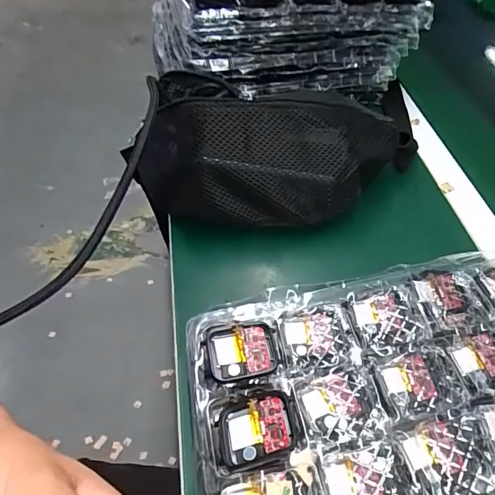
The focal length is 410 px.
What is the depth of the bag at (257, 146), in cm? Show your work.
Edges: (134, 170), (413, 139)
Real size ≈ 27.8 cm
Size in the image = √((413 - 134)² + (170 - 139)²) = 281 px
Depth = focal length · real size / size in the image = 410 · 27.8 / 281 = 40.6 cm
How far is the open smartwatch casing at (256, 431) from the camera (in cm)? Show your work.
Edges: (256, 398), (256, 465)
Real size ≈ 4.0 cm
Size in the image = 465 - 398 = 67 px
Depth = focal length · real size / size in the image = 410 · 4.0 / 67 = 24.5 cm
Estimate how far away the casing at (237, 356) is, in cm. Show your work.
Edges: (208, 360), (273, 346)
Real size ≈ 4.4 cm
Size in the image = √((273 - 208)² + (360 - 346)²) = 66 px
Depth = focal length · real size / size in the image = 410 · 4.4 / 66 = 27.3 cm
